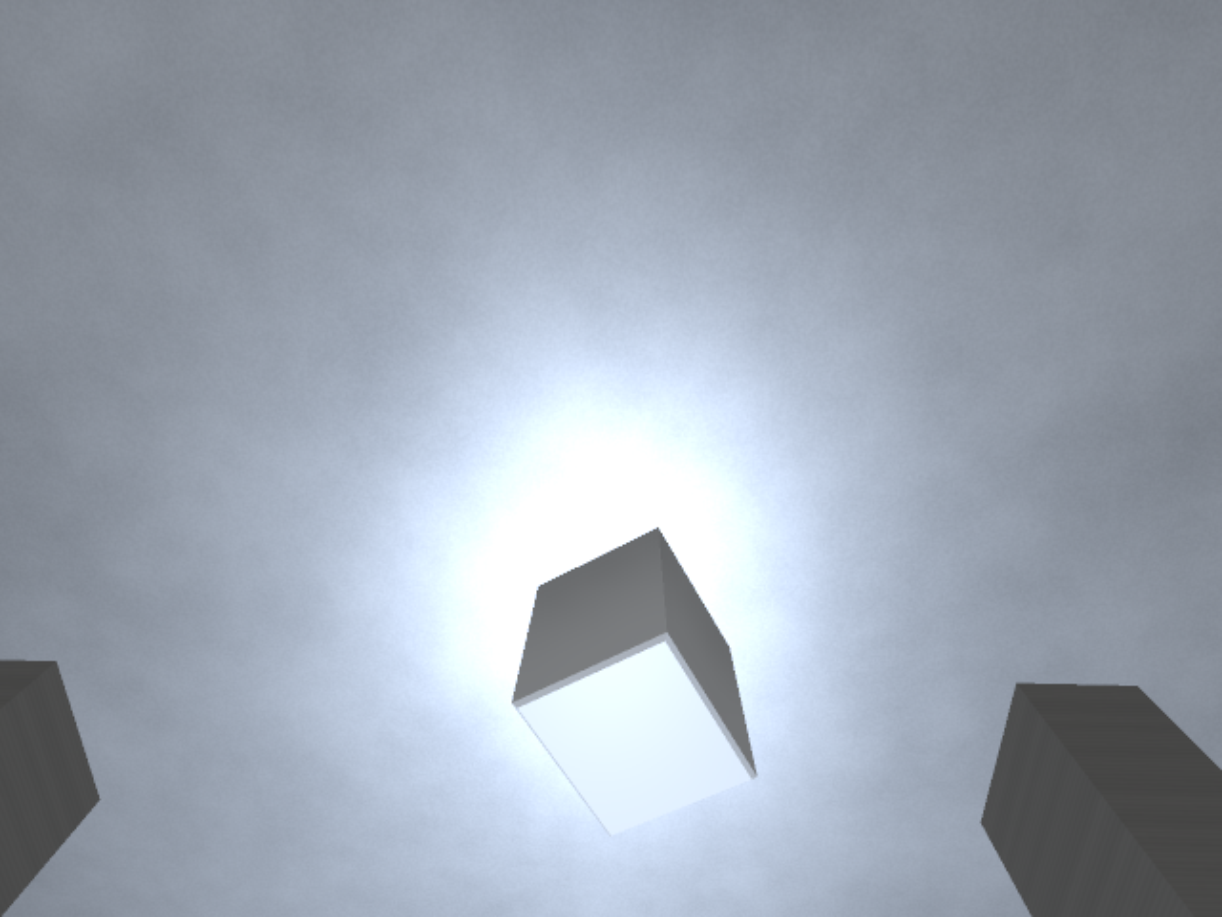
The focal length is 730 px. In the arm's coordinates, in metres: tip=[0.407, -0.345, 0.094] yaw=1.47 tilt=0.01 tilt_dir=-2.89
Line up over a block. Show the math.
Block: at (632, 686)
Going straight down, the gripper lands at: (581, 466)
Offset right in the picture: about 0.013 m
Offset up in the picture: about -0.027 m
Picture right, in the arm's axes = (cos(yaw), sin(yaw)) = (cos(1.47), sin(1.47)) = (0.101, 0.995)
Picture up, in the arm's axes = (-sin(yaw), cos(yaw)) = (-0.995, 0.101)
Move = offset right * picture right + offset up * picture up = 0.013 * (0.101, 0.995) + (-0.027) * (-0.995, 0.101) = (0.028, 0.010) m
Target = tip + move = (0.407, -0.345) + (0.028, 0.010) = (0.435, -0.335) m
Distance to move = sqrt(0.028^2 + 0.010^2) = 0.030 m
Lined up before moving (within 0.02 m)? 0.030 >= 0.02, so no
